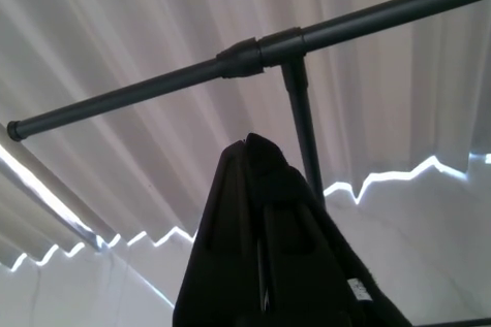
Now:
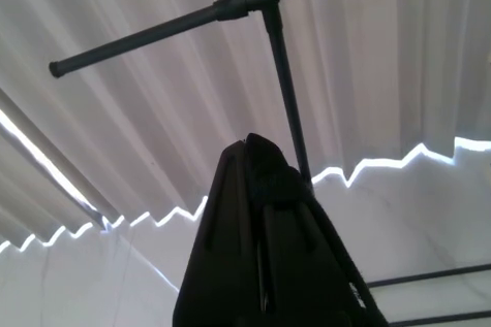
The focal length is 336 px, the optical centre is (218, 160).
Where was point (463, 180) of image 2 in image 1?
[480, 198]
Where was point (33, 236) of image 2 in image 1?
[25, 256]
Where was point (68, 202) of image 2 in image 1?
[59, 224]
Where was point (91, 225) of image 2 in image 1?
[84, 245]
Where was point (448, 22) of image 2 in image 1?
[468, 33]
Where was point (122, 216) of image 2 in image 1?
[118, 235]
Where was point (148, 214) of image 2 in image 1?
[145, 233]
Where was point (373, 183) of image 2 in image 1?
[383, 201]
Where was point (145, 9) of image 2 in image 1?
[136, 24]
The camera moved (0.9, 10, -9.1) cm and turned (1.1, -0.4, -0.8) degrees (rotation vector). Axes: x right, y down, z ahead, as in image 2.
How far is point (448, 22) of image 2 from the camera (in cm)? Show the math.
Match in image 1: (468, 33)
Lens distortion: too large to triangulate
Depth by eye: about 105.5 cm
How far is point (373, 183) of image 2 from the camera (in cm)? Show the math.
Match in image 1: (383, 201)
Lens distortion: small
Corrected for the turn = (383, 201) rotated by (-1.1, 0.4, 0.8) degrees = (386, 210)
Disparity in y = 210 - 183 = 27 px
Pixels from centre = 210 - 160 = 50 px
Depth = (focal length * move down - pixels from centre * move ahead) / disparity = (336 * 10 - 50 * (-9.1)) / 27 = (3360 - (-455)) / 27 = 3815 / 27 = 141.3 cm
